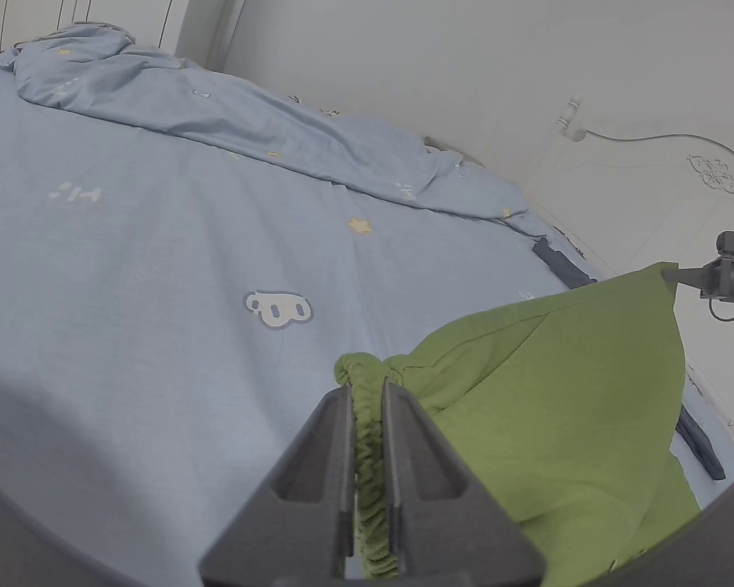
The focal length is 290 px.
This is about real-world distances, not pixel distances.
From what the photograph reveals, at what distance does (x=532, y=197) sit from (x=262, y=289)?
1372mm

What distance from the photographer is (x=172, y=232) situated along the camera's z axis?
0.718ft

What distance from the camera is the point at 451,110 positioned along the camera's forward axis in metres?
1.410

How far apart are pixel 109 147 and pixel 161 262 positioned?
0.217m

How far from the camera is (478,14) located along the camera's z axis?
0.993m

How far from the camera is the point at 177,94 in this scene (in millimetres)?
339

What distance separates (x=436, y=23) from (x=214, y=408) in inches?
66.50

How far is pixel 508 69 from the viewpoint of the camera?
1256 millimetres

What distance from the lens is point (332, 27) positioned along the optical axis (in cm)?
96.2

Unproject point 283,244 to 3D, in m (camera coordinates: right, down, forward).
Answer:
(-0.083, -0.047, 0.275)

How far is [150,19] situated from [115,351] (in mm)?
997

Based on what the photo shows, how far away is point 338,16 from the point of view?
93.0 cm

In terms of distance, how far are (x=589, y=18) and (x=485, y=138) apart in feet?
3.023

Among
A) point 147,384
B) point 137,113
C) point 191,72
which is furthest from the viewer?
point 191,72

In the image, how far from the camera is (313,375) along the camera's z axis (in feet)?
0.640

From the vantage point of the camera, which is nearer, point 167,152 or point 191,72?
point 167,152

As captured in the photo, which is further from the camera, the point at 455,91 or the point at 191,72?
the point at 455,91

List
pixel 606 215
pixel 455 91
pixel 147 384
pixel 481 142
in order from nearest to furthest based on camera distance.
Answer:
pixel 147 384
pixel 606 215
pixel 455 91
pixel 481 142

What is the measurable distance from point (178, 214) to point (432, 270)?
0.302m

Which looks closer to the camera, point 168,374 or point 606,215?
point 168,374

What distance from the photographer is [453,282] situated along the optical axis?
1.228 feet

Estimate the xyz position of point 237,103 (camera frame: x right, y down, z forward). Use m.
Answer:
(-0.225, -0.316, 0.396)

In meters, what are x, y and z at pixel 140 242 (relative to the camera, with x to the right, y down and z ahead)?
(-0.185, -0.035, 0.195)
